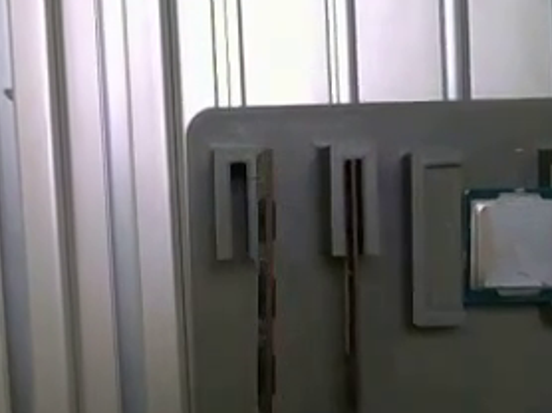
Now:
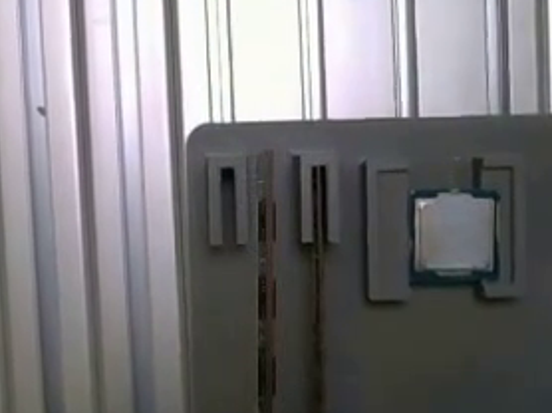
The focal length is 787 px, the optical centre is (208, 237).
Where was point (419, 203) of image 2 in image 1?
[476, 206]
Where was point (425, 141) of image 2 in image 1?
[483, 130]
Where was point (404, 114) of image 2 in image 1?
[452, 96]
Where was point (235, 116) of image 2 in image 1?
[246, 99]
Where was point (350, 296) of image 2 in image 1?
[390, 320]
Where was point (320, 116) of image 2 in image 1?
[351, 98]
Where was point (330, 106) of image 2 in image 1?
[363, 86]
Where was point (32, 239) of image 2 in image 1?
out of view
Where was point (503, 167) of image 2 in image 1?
out of view
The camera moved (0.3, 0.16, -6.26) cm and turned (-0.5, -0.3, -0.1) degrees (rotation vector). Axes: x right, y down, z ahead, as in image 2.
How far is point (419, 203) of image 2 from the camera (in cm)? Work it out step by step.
Match in image 1: (476, 206)
Lens distortion: small
Without the rotation = (476, 206) rotated by (0.5, 0.3, 0.1) degrees = (481, 200)
Disparity in x = 481 - 419 = 62 px
Pixels from centre = 481 - 208 = 273 px
Depth = (focal length * move right - pixels from centre * move ahead) / disparity = (787 * 0.3 - 273 * (-6.26)) / 62 = (236.1 - (-1708.98)) / 62 = 1945.08 / 62 = 31.4 cm
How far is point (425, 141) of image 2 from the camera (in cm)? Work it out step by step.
Match in image 1: (483, 130)
Lens distortion: small
Without the rotation = (483, 130) rotated by (0.5, 0.3, 0.1) degrees = (488, 123)
Disparity in x = 488 - 425 = 63 px
Pixels from centre = 488 - 208 = 280 px
Depth = (focal length * move right - pixels from centre * move ahead) / disparity = (787 * 0.3 - 280 * (-6.26)) / 63 = (236.1 - (-1752.8)) / 63 = 1988.9 / 63 = 31.6 cm
